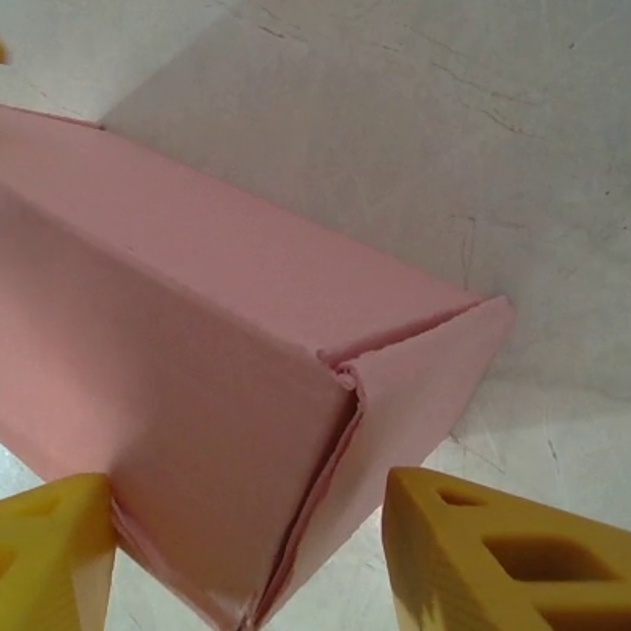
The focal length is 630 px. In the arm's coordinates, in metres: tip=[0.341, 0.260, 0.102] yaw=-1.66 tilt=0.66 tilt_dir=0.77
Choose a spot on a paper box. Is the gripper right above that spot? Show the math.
Paper box: at (141, 323)
Where the gripper would land: (248, 505)
Offset right in the picture ≈ -0.010 m
Offset up in the picture ≈ 0.028 m
Picture right, in the arm's axes = (cos(yaw), sin(yaw)) = (cos(-1.66), sin(-1.66)) = (-0.089, -0.996)
Picture up, in the arm's axes = (-sin(yaw), cos(yaw)) = (0.996, -0.089)
Move = offset right · picture right + offset up · picture up = -0.010 · (-0.089, -0.996) + 0.028 · (0.996, -0.089) = (0.029, 0.007) m
Goal = tip + move = (0.341, 0.260) + (0.029, 0.007) = (0.370, 0.267) m
Distance to move = √(0.029² + 0.007²) = 0.030 m
Lined up (within 0.02 m)? 0.030 ≥ 0.02, so no
